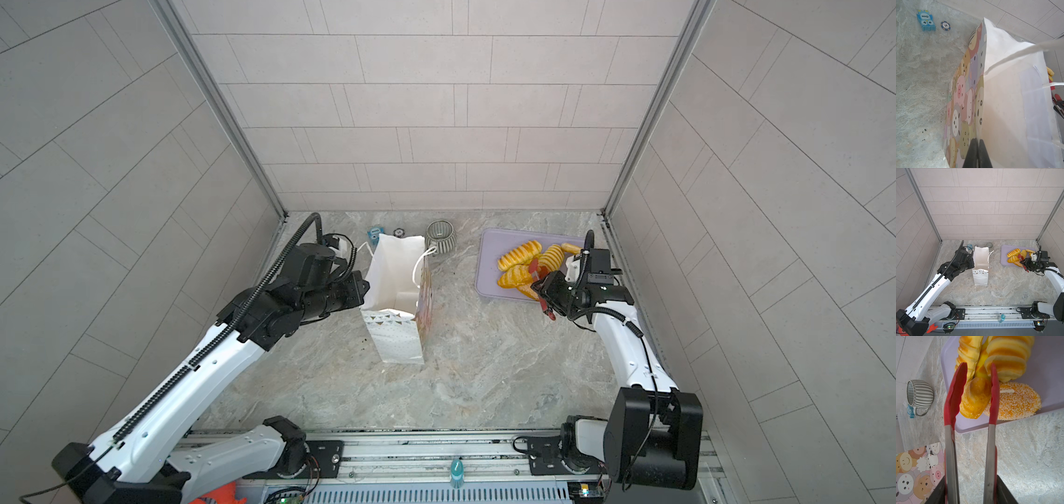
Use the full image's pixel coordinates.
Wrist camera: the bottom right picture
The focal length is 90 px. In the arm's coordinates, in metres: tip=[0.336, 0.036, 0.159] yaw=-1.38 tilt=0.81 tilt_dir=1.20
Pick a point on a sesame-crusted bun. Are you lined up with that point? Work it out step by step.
Sesame-crusted bun: at (1018, 402)
Where the gripper would land if lowered vertically: (1014, 447)
Offset right in the image ≈ 0.020 m
Offset up in the image ≈ 0.081 m
Image right, in the arm's axes = (cos(yaw), sin(yaw)) = (cos(-1.38), sin(-1.38)) = (0.190, -0.982)
Image up, in the arm's axes = (-sin(yaw), cos(yaw)) = (0.982, 0.190)
Move = offset right × image right + offset up × image up = 0.020 × (0.190, -0.982) + 0.081 × (0.982, 0.190) = (0.083, -0.004) m
Target = tip + move = (0.336, 0.036) + (0.083, -0.004) = (0.419, 0.032) m
Distance to move = √(0.083² + (-0.004)²) = 0.083 m
Lined up (within 0.02 m)? 0.083 ≥ 0.02, so no
